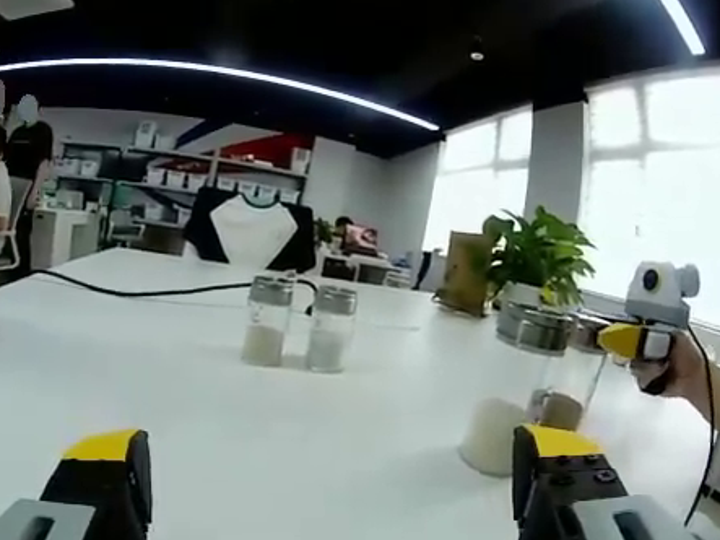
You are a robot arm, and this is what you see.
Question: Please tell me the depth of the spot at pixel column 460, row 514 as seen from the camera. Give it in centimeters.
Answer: 15.9cm

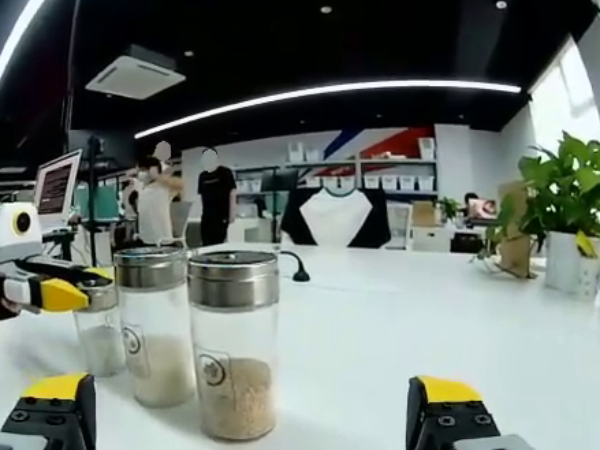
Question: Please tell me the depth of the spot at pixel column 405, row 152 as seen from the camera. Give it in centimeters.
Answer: 473.7cm

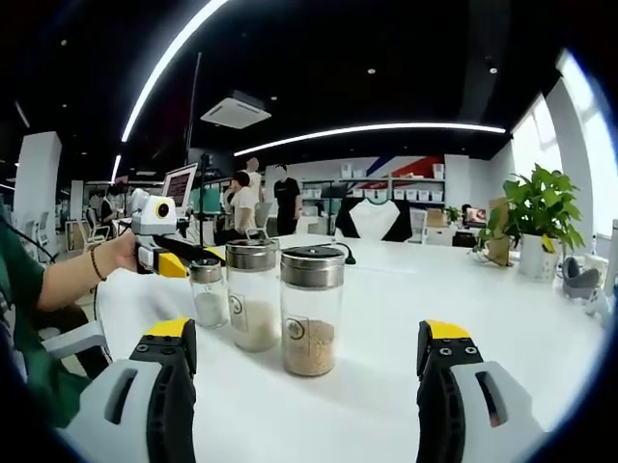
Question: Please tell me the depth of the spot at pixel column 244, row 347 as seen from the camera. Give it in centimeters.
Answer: 19.6cm

